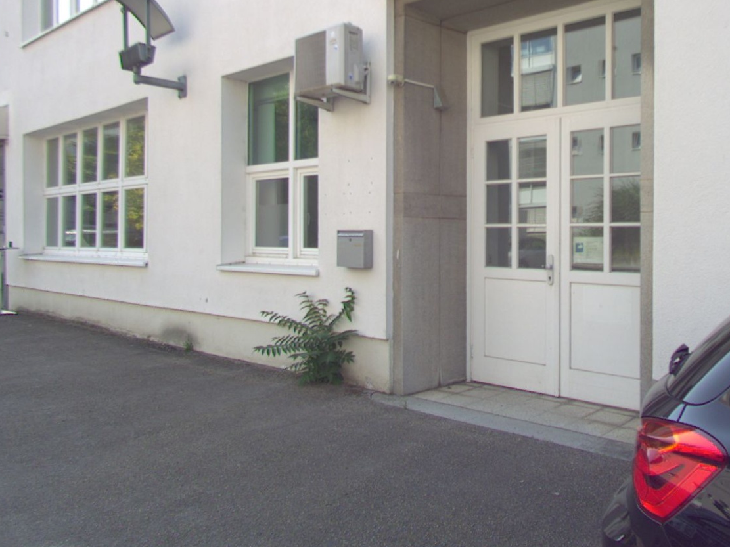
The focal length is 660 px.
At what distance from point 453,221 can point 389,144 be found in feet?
3.04

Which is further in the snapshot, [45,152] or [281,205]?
[45,152]

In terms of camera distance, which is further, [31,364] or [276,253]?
[31,364]

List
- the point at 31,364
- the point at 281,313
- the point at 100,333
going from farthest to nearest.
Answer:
the point at 100,333 → the point at 31,364 → the point at 281,313

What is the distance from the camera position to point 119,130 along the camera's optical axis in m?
10.2

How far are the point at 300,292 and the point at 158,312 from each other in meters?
2.99

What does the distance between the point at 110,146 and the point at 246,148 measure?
19.0ft

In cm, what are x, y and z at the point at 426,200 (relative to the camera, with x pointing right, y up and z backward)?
(55, 62, -572)

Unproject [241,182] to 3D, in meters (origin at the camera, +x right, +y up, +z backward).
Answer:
(-1.40, 1.02, -7.73)

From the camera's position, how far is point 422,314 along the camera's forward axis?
226 inches

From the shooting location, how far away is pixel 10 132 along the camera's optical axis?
12766 millimetres

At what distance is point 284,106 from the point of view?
8.08 metres

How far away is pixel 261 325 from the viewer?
7095mm

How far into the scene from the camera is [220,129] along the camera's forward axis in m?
7.52

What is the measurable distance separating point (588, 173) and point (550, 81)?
2741mm

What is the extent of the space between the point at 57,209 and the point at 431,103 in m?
9.48

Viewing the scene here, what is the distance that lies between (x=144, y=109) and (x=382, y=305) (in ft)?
18.9

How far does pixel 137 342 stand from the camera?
9128 mm

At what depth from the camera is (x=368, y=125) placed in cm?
570

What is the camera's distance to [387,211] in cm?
560

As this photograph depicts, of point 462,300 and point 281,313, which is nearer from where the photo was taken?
point 462,300

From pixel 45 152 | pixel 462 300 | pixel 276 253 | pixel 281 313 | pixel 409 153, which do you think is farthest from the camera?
pixel 45 152

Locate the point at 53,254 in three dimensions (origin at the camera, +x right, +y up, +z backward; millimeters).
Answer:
(-5365, 346, -12194)
